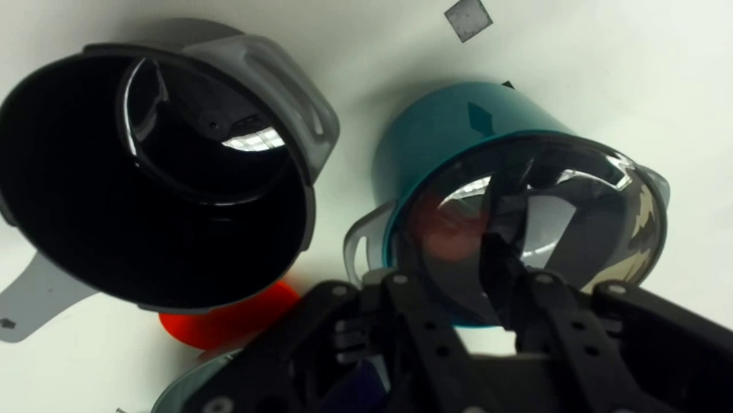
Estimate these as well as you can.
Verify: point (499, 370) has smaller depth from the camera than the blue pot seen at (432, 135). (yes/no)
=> Yes
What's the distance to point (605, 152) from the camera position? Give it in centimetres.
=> 16.7 centimetres
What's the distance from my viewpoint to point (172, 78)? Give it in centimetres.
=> 21.0 centimetres
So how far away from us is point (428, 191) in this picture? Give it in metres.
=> 0.174 metres
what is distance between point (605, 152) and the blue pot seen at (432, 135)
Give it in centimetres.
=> 7.0 centimetres
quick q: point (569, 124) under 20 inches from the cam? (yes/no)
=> Yes
